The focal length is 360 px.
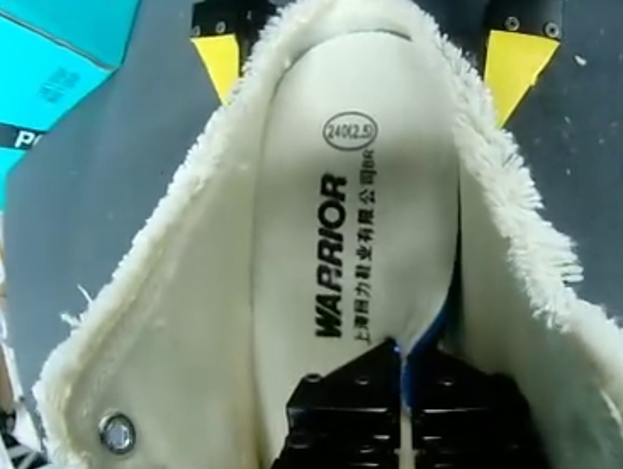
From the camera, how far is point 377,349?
0.095 meters

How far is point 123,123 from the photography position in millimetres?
196

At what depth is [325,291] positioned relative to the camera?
103 mm

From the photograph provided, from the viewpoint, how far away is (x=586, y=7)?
93 mm

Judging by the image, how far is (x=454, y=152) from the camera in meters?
0.089

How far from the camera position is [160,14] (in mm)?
195

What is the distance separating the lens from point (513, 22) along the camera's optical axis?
0.227 ft

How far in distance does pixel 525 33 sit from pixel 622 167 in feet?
0.215

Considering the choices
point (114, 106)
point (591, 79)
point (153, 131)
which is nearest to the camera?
point (591, 79)

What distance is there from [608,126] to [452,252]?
7.9 cm

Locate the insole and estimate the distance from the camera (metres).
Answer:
[360, 223], 0.100 metres

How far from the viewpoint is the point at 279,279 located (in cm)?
10.6

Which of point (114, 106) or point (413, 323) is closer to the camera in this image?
point (413, 323)

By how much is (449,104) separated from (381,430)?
84 mm

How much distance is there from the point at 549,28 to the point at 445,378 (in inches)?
3.69

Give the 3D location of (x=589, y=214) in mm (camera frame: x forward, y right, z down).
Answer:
(95, 93, -6)

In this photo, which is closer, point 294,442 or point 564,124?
point 294,442

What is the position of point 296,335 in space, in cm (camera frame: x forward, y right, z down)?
(10.5, -0.5, 3.0)
